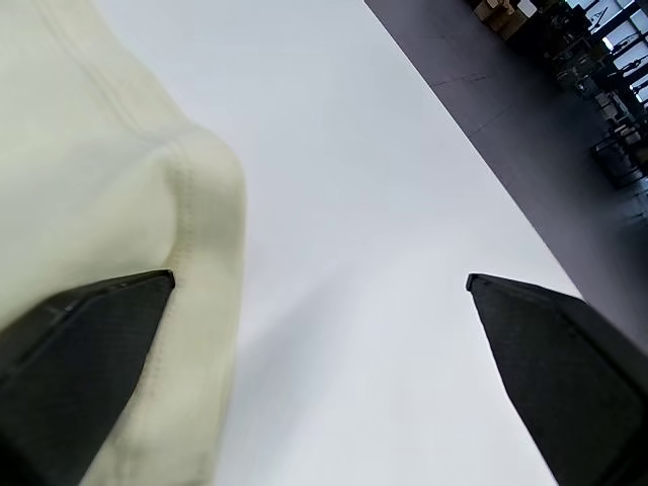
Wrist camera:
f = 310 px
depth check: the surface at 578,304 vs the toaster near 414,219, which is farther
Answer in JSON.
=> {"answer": null}
